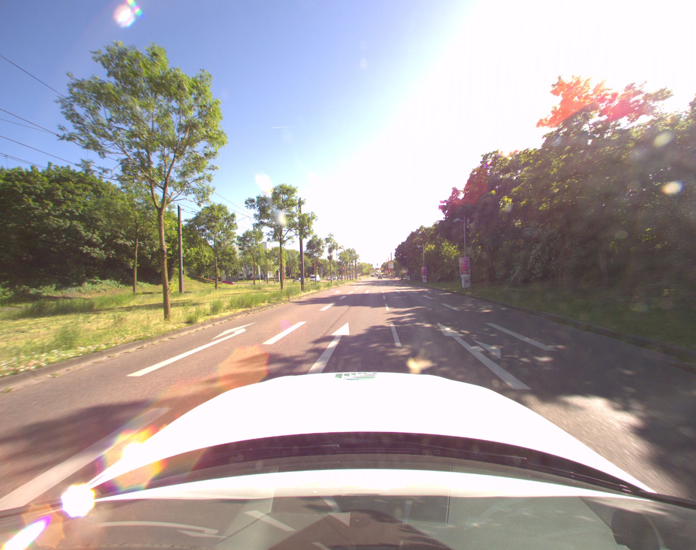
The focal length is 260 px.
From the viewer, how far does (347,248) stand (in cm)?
5650

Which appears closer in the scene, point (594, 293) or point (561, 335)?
point (561, 335)

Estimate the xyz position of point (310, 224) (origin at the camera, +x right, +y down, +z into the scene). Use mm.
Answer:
(-2942, -3309, 17813)

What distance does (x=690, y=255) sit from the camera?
9.47 metres

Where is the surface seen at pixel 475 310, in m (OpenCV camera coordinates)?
(5.12, 1.53, 10.86)

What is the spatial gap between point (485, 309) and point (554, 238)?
10.3 metres

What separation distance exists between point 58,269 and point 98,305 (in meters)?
22.3

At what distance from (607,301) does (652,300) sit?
4.52 ft

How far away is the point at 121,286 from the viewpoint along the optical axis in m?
31.6

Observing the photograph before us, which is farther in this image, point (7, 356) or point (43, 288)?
point (43, 288)

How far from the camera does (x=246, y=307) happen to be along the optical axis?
37.0 feet

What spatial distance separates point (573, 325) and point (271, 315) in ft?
32.4

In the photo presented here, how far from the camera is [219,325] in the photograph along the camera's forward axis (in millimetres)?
8259

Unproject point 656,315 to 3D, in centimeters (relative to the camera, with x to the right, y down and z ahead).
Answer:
(826, 112, 709)

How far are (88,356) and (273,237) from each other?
1554cm

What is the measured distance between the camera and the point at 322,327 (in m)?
7.67

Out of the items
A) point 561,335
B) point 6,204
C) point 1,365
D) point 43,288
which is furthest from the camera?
point 43,288

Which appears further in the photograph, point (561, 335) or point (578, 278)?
point (578, 278)

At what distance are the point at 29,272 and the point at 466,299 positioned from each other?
126ft

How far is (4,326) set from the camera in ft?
26.1

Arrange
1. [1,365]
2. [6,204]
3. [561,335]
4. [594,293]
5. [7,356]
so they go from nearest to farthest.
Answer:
1. [1,365]
2. [7,356]
3. [561,335]
4. [594,293]
5. [6,204]

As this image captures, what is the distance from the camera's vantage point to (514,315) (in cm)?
932

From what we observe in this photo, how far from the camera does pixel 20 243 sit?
74.3 feet
